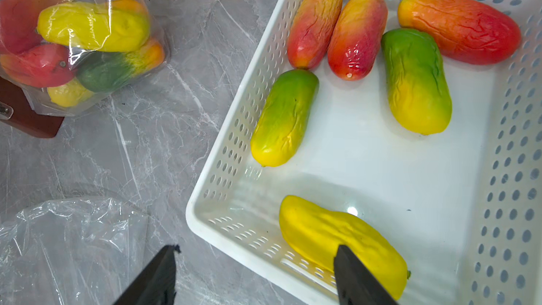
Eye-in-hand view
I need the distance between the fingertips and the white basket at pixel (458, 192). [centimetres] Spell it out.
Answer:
Twenty-six centimetres
